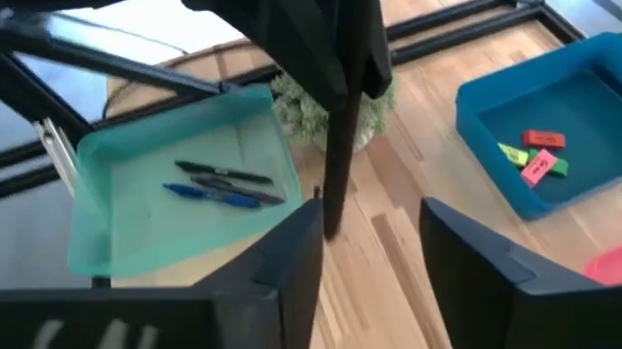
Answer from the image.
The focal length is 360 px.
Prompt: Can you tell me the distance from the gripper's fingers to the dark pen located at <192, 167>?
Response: I estimate 44.1 cm.

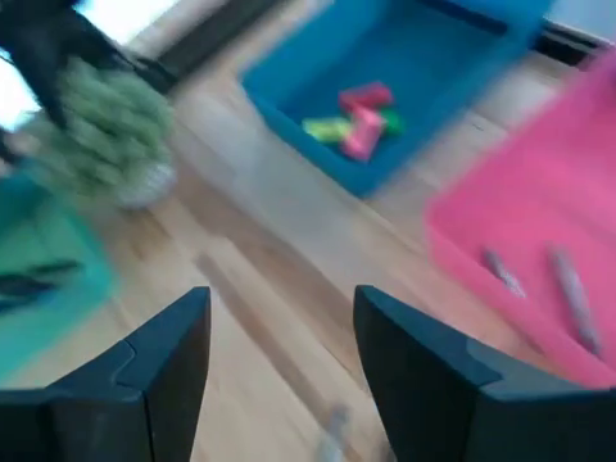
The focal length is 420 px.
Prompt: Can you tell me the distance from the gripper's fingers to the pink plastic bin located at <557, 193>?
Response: I estimate 36.2 cm.

